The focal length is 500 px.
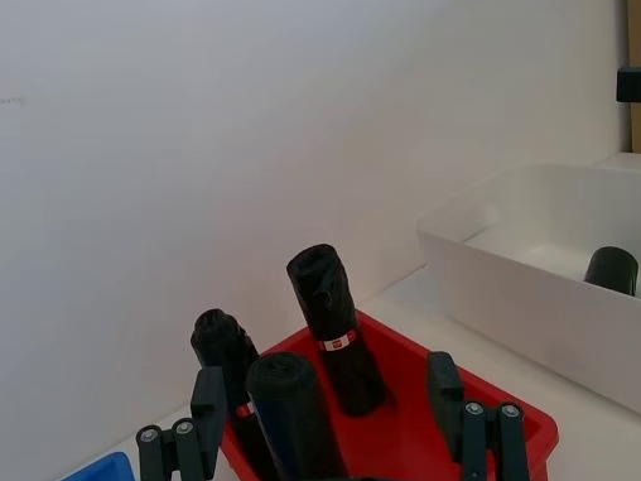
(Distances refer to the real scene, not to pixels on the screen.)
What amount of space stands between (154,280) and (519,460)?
414mm

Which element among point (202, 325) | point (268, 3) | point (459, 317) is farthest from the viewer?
point (459, 317)

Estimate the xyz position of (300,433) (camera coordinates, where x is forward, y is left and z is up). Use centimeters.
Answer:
(28.5, 1.1, -10.8)

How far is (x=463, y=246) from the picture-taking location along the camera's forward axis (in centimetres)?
46.2

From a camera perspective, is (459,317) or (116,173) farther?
(459,317)

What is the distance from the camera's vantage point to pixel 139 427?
524 millimetres

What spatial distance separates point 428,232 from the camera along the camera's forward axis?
0.507 meters

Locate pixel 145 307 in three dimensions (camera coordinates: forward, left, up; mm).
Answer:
(498, 176, -67)

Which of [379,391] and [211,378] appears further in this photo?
[379,391]

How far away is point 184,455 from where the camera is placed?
0.153 metres

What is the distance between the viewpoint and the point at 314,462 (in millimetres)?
295

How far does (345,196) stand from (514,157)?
0.953 feet

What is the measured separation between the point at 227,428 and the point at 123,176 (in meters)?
0.246

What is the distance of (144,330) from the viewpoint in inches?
19.79

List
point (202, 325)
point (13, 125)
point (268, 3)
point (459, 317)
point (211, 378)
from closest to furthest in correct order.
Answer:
1. point (211, 378)
2. point (202, 325)
3. point (13, 125)
4. point (268, 3)
5. point (459, 317)

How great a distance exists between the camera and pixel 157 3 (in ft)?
1.450

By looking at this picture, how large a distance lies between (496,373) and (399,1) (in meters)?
0.418

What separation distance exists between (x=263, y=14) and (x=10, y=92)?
0.808ft

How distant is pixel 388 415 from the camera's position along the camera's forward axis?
0.454 metres

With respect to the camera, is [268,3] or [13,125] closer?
[13,125]

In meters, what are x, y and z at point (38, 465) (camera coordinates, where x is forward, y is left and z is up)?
(0.479, 0.272, -0.216)

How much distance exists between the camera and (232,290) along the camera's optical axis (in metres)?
0.544

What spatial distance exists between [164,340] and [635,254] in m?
0.498
